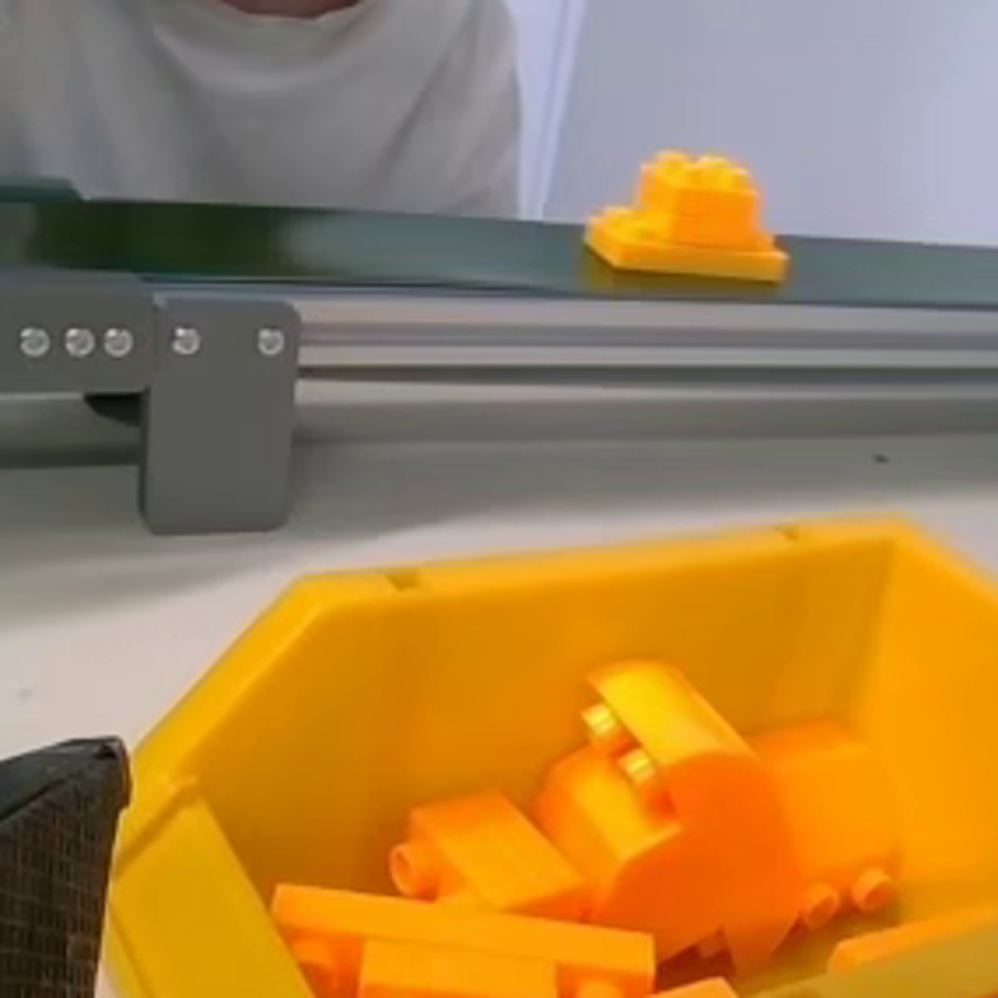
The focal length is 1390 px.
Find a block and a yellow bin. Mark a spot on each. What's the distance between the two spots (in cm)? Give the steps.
Block: pixel (474, 849), depth ≈ 24.8 cm
Yellow bin: pixel (383, 691), depth ≈ 24.0 cm
Gap in the image plane ≈ 3.2 cm
Depth gap = 24.8 − 24.0 = 0.8 cm
Total distance = √(gap in the image plane² + depth gap²) = √(3.2² + 0.8²) = 3.3 cm
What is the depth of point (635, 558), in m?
0.260
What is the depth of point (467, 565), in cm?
24.5
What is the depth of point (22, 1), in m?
0.682
